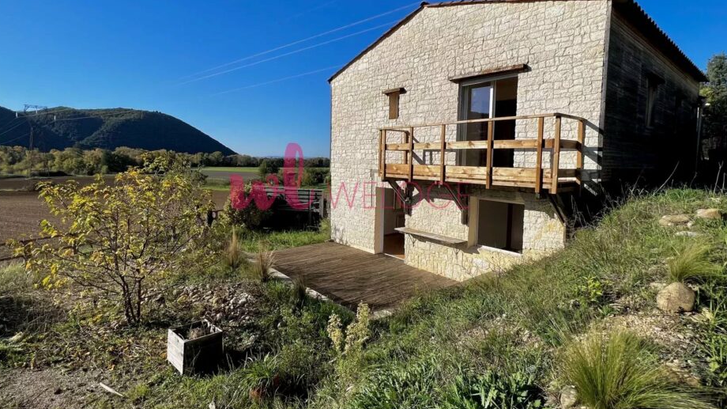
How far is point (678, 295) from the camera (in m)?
3.051
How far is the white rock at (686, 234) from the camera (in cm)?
434.0
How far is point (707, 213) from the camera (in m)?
4.781
